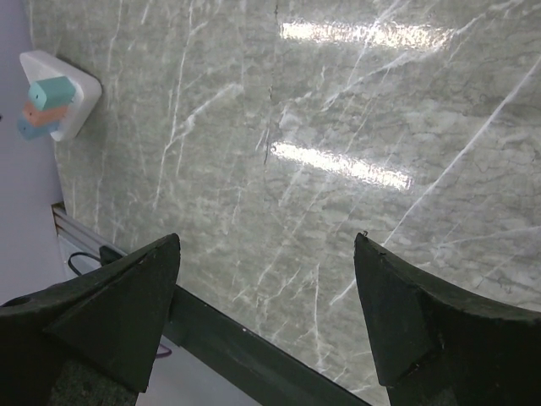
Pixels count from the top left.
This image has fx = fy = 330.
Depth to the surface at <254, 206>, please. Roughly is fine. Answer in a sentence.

The camera is 38 centimeters from the surface at <254, 206>.

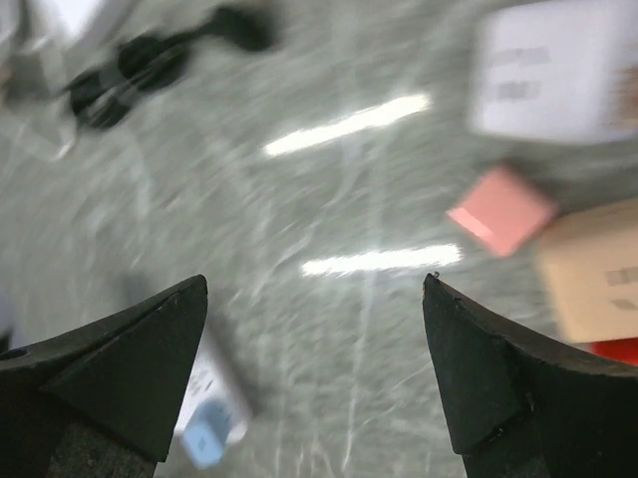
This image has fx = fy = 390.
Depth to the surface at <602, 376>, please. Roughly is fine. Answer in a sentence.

The camera is 5 centimeters from the surface at <602, 376>.

